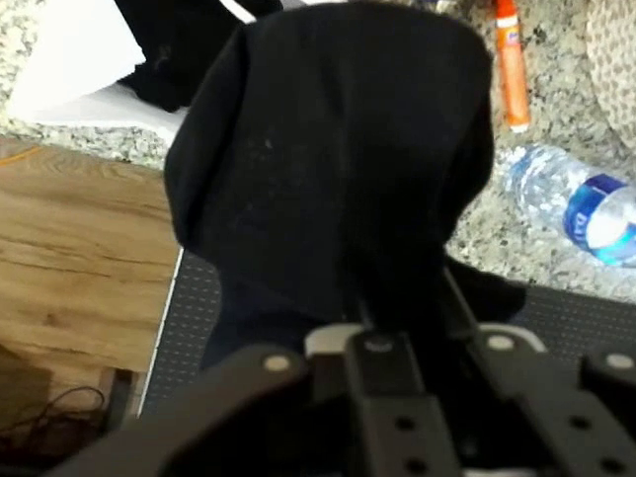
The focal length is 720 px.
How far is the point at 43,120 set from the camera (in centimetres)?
35.0

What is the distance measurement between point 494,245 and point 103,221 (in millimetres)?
1111

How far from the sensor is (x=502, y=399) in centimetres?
11.6

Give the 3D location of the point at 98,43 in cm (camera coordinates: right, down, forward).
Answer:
(-11.1, -9.8, 36.0)

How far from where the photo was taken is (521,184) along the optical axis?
0.684m

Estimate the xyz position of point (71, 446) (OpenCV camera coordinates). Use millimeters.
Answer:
(-633, 535, 1813)

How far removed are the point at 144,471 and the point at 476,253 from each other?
65.0 cm

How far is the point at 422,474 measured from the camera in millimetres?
88

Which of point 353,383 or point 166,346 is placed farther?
point 166,346

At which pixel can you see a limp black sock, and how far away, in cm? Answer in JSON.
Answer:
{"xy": [318, 151], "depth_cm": 15.0}

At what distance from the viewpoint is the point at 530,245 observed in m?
0.731

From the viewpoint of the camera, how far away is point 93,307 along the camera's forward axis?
66.44 inches

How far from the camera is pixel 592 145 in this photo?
706 millimetres

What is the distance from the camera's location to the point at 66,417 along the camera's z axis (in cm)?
177.7

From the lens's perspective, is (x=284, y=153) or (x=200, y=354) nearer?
(x=284, y=153)

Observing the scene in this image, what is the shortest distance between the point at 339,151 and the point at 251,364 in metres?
0.050

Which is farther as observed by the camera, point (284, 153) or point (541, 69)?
point (541, 69)

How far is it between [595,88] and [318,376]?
635mm

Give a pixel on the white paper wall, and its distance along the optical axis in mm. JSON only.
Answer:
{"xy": [76, 56], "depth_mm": 364}
